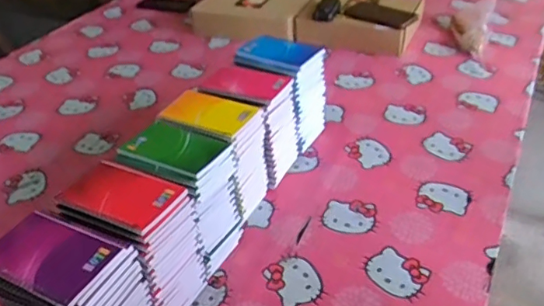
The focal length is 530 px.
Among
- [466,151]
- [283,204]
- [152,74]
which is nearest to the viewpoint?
[283,204]

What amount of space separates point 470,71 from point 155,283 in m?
0.941

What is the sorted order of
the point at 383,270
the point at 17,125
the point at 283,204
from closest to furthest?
the point at 383,270
the point at 283,204
the point at 17,125

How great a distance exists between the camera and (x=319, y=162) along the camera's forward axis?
0.948m

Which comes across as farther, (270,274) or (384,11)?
(384,11)

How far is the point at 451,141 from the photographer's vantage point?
0.993 metres

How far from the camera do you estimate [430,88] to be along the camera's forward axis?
1.145 metres

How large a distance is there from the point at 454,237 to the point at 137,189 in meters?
0.469

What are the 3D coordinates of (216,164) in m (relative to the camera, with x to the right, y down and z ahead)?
(-0.072, 0.015, 0.694)

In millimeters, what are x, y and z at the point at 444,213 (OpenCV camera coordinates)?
(268, 95, 830)

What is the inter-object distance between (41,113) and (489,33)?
1.111m

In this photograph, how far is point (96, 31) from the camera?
1.506 metres

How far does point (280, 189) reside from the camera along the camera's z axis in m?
0.894

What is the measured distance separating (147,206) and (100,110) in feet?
2.051

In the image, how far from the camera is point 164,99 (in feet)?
3.797

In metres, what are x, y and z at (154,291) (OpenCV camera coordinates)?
(-0.137, 0.162, 0.622)

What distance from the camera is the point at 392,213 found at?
83.1cm

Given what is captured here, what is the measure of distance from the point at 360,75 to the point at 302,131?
0.330 meters

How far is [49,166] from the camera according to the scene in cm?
99.0

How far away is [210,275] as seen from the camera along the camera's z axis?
73.3 cm

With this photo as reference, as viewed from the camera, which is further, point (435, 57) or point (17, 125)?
point (435, 57)

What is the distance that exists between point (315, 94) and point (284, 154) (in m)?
0.127

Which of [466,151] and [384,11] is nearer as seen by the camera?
[466,151]
